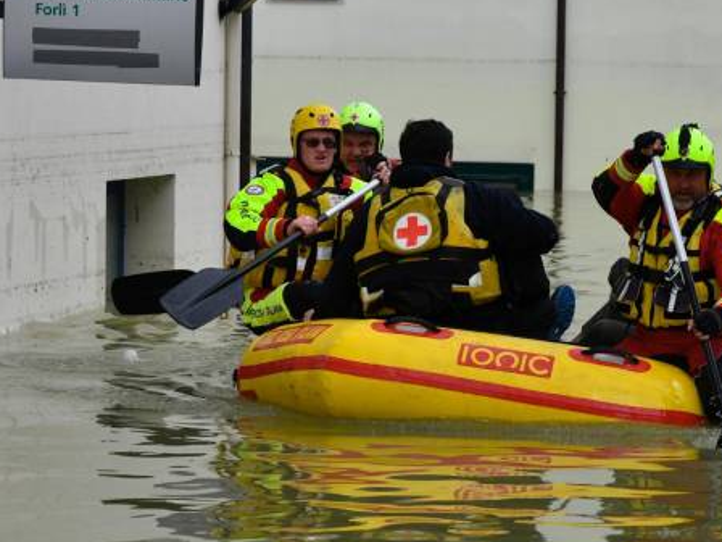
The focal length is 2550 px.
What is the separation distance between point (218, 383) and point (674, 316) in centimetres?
303

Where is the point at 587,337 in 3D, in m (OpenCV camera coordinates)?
(1.14, 0.34, 12.84)

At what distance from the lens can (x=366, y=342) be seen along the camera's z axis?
40.3 ft

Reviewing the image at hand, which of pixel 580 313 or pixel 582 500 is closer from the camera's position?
pixel 582 500

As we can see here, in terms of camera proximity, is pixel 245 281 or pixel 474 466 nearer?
pixel 474 466

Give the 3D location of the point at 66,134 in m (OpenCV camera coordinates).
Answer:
(-1.99, -0.92, 17.40)

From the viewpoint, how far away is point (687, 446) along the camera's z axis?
11788 millimetres

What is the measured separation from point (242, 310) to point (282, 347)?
4.60ft

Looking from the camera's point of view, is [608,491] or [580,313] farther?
[580,313]

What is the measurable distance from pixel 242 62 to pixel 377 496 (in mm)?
10380

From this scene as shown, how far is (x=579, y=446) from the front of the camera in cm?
1176

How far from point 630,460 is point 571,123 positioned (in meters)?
20.6

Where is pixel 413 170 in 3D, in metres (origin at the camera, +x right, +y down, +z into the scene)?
(0.25, -0.49, 12.37)

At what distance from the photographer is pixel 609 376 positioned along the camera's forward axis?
39.8ft

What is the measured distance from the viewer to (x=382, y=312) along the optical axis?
12799mm

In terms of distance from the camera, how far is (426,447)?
38.2 ft

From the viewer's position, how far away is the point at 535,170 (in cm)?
3192

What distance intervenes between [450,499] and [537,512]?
448 mm

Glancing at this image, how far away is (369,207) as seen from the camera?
1260cm

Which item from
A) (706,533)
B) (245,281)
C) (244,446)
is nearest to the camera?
(706,533)

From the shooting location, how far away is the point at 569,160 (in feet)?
104

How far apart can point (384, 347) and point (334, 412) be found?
0.42 meters

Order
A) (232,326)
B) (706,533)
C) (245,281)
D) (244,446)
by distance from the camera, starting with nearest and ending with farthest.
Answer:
1. (706,533)
2. (244,446)
3. (245,281)
4. (232,326)
